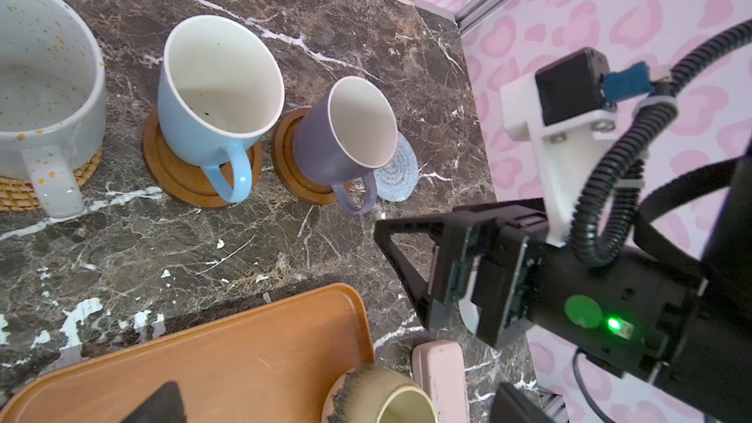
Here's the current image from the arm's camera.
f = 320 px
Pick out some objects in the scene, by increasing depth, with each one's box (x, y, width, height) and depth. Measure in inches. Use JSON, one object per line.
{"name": "light blue mug", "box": [158, 15, 126, 188], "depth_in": 11.3}
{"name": "round wooden coaster", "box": [142, 108, 121, 100], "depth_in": 11.6}
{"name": "round wooden coaster", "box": [271, 108, 66, 97], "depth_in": 13.9}
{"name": "purple mug", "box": [293, 76, 105, 138], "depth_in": 15.0}
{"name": "light blue coaster", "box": [374, 133, 45, 69], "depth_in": 17.7}

